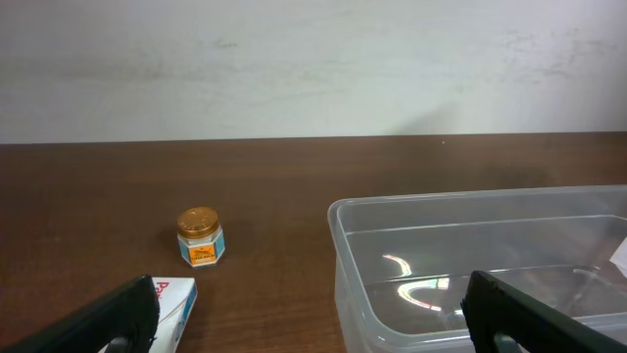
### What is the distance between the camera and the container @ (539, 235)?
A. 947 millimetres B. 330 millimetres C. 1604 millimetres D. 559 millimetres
B. 330 millimetres

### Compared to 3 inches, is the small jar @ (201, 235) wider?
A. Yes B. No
B. No

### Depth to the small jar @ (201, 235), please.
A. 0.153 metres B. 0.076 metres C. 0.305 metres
C. 0.305 metres

